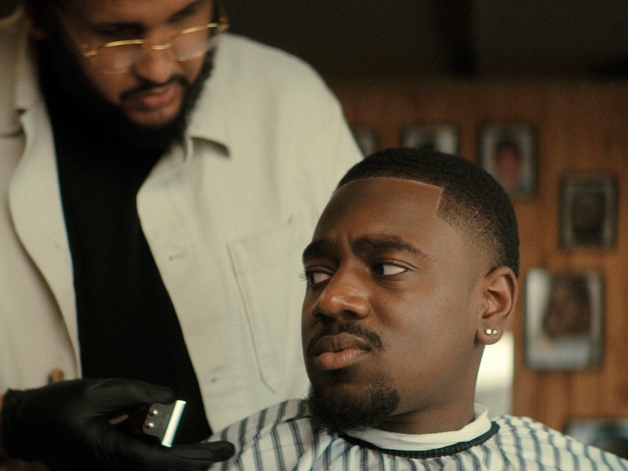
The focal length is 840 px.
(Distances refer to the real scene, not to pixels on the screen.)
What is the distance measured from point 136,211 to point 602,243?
3.23 m

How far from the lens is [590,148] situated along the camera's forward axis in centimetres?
413

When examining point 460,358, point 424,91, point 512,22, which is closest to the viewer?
point 460,358

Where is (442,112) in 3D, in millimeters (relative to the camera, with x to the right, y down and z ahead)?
(664, -638, 4281)

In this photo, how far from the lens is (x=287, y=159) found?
141cm

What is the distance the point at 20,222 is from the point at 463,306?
0.66m

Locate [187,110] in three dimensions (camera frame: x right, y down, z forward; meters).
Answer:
(-0.19, -0.19, 1.32)

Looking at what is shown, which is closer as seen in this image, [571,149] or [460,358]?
[460,358]

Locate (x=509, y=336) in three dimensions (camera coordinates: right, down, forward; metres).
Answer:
(0.95, 0.49, 4.02)

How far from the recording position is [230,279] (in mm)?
1341

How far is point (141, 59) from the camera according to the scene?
1218mm

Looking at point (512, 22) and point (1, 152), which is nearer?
point (1, 152)

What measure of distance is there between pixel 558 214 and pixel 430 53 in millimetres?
1027

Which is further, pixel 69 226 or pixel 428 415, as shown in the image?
pixel 69 226

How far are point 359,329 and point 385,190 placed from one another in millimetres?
195

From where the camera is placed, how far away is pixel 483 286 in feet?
3.71

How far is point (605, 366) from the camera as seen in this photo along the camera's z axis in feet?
13.3

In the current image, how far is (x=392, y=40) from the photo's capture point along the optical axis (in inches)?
155

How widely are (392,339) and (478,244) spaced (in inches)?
7.5

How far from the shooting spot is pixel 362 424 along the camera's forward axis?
1061 mm

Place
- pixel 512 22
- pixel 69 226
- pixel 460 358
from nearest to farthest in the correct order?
1. pixel 460 358
2. pixel 69 226
3. pixel 512 22

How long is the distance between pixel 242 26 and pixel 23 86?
2.31 m

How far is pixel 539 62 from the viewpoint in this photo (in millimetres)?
4179
